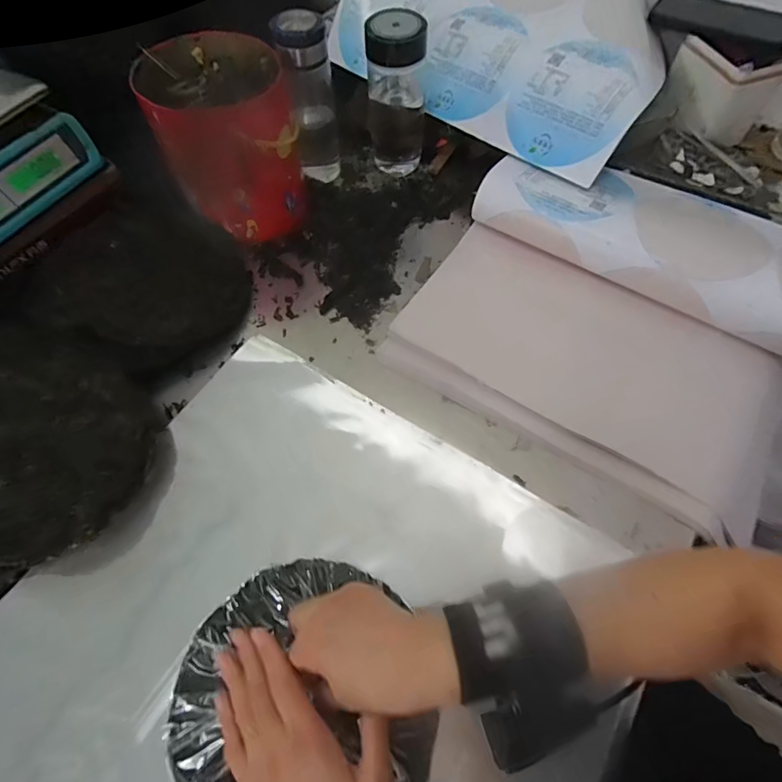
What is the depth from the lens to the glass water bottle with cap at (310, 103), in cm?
59.1
